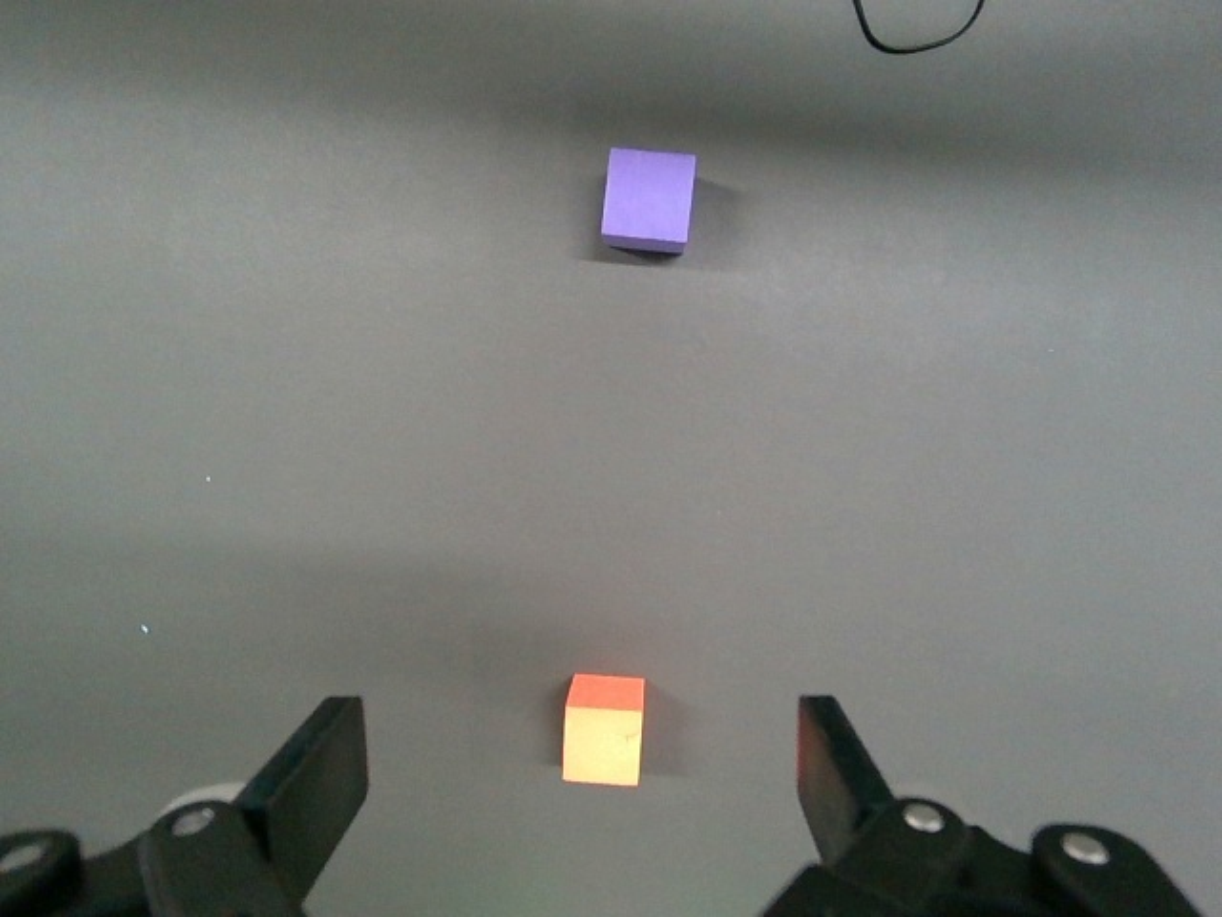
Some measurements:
<question>what's the camera-frame offset from the purple block seen at <646, 205> to the orange block seen at <604, 707> (left/right, up/down, forward/back)? A rough figure will do.</question>
<answer>Left: 3 cm, down: 37 cm, forward: 6 cm</answer>
<question>Is the orange block seen at <604, 707> too broad to fit between fingers with a 3 cm opening? Yes or no?</question>
<answer>Yes</answer>
<question>Estimate the width of the purple block seen at <646, 205>: is it below 3 cm? Yes or no?</question>
<answer>No</answer>
